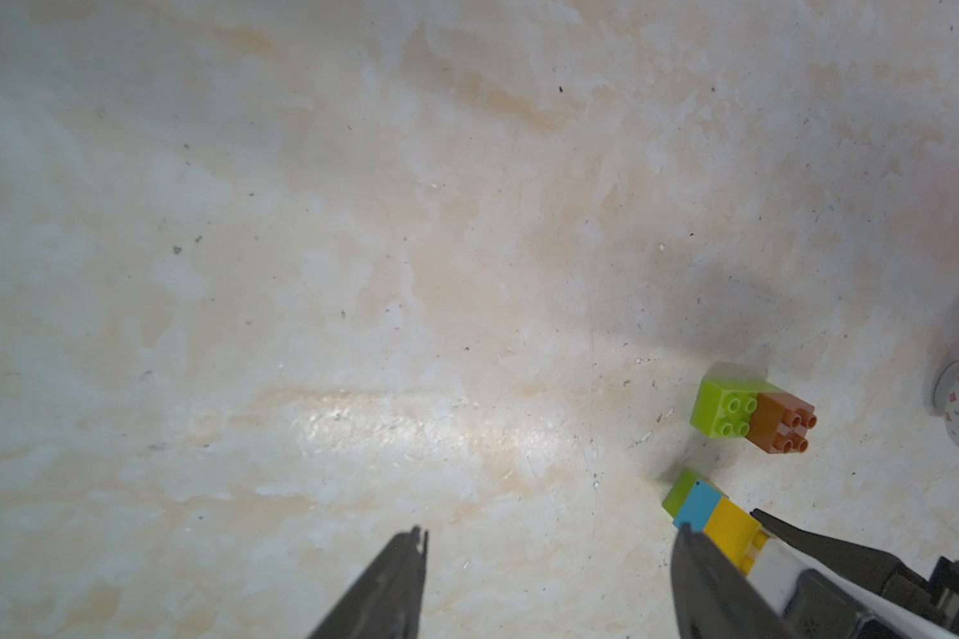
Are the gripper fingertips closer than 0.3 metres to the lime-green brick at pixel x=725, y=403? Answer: Yes
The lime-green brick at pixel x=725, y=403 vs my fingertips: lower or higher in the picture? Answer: Higher
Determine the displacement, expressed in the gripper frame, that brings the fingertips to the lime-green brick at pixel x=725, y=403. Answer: 0.119 metres to the right, then 0.089 metres down, then 0.151 metres forward
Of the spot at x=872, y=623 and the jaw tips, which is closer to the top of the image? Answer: The jaw tips
